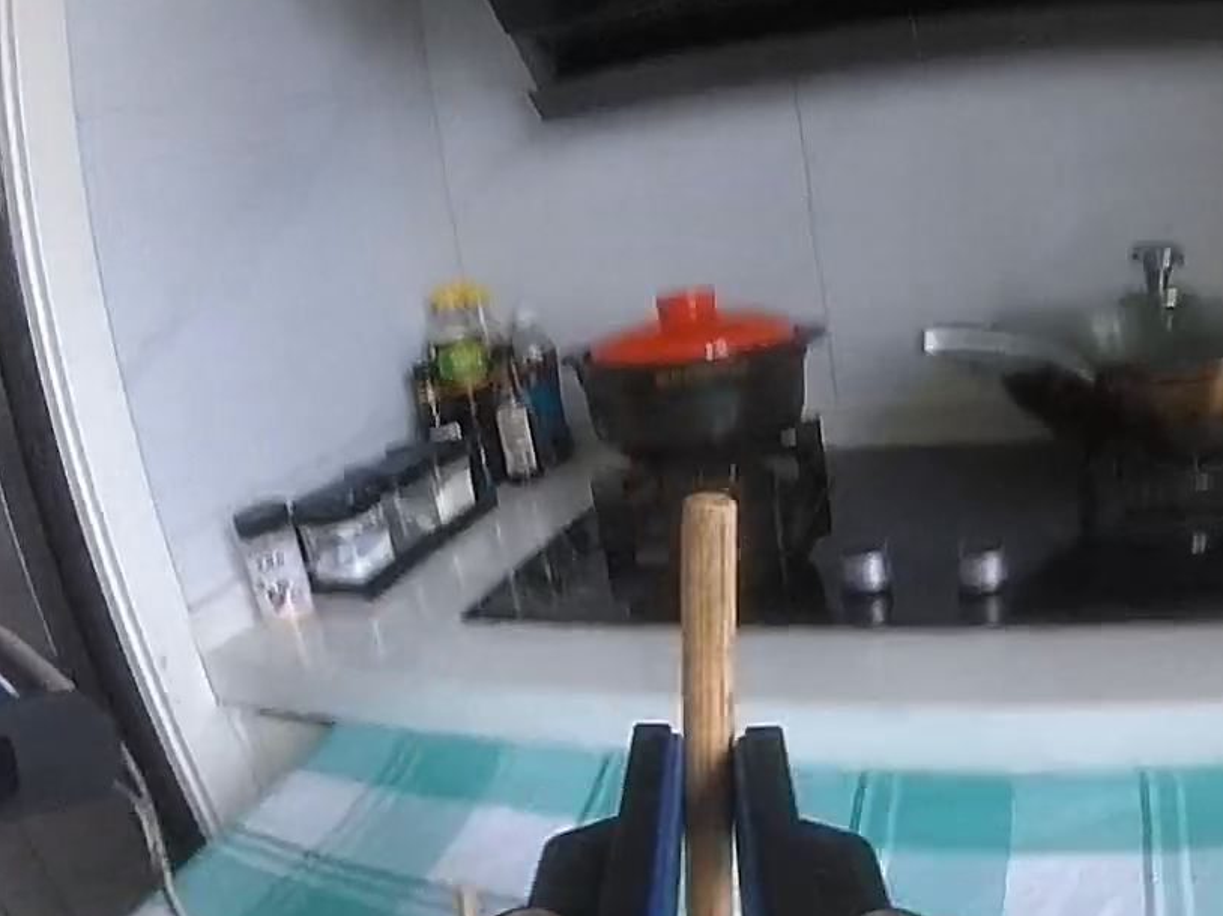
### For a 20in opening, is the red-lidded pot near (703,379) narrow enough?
yes

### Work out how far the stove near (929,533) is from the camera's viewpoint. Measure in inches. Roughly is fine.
31in

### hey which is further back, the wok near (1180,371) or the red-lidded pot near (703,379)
the red-lidded pot

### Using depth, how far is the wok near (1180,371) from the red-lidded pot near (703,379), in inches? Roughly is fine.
15in

